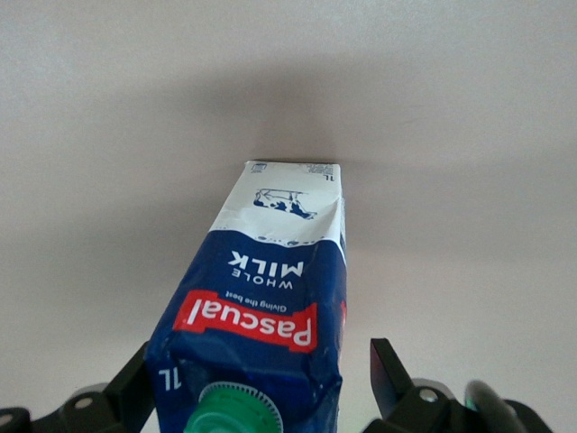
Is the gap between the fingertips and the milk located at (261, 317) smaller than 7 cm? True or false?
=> True
